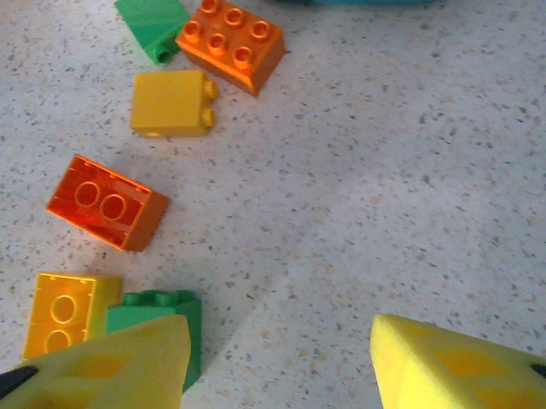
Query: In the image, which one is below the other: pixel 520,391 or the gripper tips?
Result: Pixel 520,391 appears below the gripper tips in the image.
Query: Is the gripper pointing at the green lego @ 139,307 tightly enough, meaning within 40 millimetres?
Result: nope
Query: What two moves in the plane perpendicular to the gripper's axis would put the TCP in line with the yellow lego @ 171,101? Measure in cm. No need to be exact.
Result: Move 6 centimetres to the left and 5 centimetres up.
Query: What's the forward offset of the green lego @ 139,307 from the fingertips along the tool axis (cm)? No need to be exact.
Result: 4 centimetres along the approach axis.
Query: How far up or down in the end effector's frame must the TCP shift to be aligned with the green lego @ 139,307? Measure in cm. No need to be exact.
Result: The gripper's vertical error to the green lego @ 139,307, expressed in its own frame, is 3 centimetres down.
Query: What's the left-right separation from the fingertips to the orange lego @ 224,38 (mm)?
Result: It's 27 millimetres to the left.
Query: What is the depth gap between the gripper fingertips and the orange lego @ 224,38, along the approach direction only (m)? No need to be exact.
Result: The orange lego @ 224,38: 0.12 metres.
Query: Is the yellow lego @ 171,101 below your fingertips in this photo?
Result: Nope.
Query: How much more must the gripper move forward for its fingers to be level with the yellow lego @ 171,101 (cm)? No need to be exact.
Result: 11 centimetres in the pointing direction.
